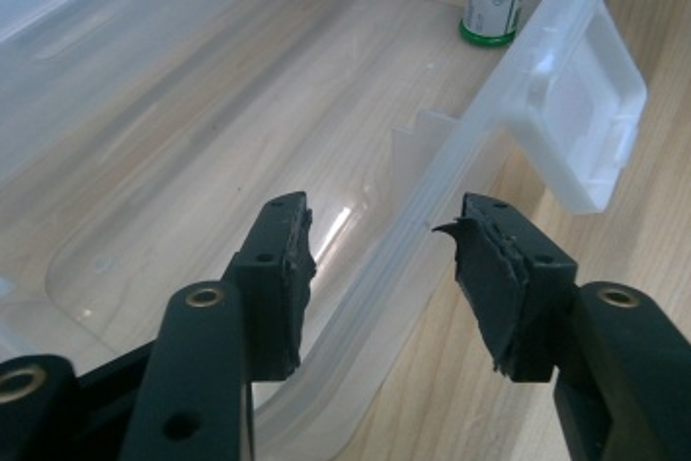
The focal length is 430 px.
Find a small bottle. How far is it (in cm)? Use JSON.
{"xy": [488, 32], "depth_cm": 26.8}
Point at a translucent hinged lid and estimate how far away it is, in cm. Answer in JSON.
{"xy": [141, 114], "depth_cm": 27.0}
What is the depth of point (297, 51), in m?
0.291
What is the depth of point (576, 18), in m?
0.127
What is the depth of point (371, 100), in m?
0.258
